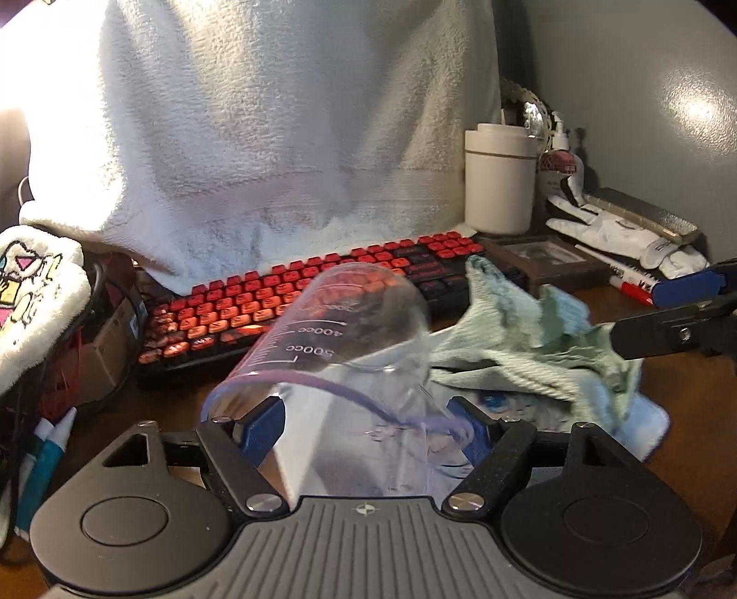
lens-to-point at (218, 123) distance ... 22 centimeters
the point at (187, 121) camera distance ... 21 centimeters
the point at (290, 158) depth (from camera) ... 27 centimeters
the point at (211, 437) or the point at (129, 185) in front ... The point at (211, 437)
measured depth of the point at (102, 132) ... 17 centimeters
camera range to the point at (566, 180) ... 36 centimeters
